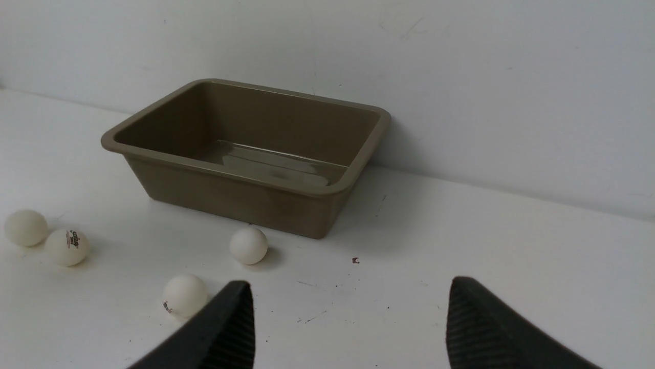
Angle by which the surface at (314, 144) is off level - 90°
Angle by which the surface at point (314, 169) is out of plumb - 90°
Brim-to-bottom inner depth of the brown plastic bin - 9.3 centimeters
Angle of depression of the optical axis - 34°
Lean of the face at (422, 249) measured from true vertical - 90°
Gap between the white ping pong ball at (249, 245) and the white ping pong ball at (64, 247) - 15.7 centimeters
